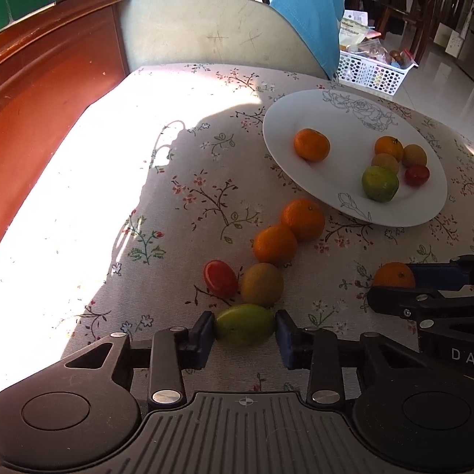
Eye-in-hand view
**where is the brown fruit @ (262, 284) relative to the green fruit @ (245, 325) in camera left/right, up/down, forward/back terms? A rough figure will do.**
1 centimetre right / 2 centimetres up / 3 centimetres forward

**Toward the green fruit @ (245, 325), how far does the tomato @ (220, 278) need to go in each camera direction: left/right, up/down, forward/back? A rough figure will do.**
2 centimetres right / 2 centimetres down / 4 centimetres back

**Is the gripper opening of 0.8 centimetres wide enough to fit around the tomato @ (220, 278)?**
no

